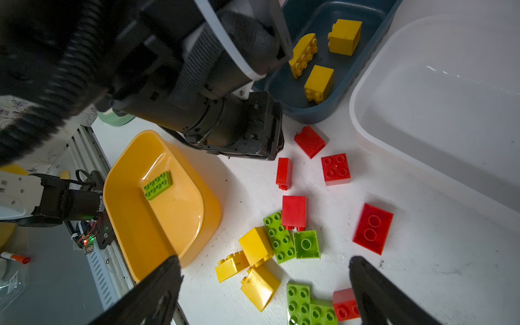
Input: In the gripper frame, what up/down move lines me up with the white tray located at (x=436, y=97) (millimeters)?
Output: up 51mm
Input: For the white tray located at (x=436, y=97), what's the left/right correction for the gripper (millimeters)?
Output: right 236mm
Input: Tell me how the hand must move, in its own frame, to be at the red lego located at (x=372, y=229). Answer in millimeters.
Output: right 136mm; down 81mm; forward 103mm
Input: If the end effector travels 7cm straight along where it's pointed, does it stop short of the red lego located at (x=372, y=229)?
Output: yes
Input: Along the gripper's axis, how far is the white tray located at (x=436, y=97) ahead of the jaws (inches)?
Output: 7.7in
